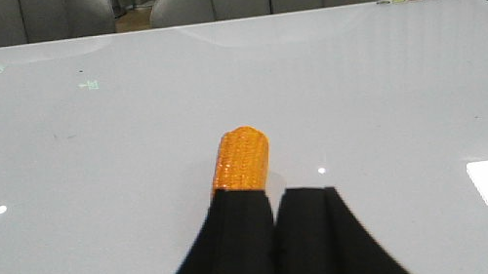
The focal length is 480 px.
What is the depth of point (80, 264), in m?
0.368
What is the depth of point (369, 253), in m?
0.091
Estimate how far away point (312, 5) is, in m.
1.024
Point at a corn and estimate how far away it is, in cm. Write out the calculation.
Pixel: (242, 165)
Endpoints: (217, 159), (267, 159)
Size in pixels = 267 - 217 = 50 px
Real size ~ 4.4 cm
Distance from the camera = focal length * real size / size in pixels = 480 * 4.4 / 50 = 42.2 cm
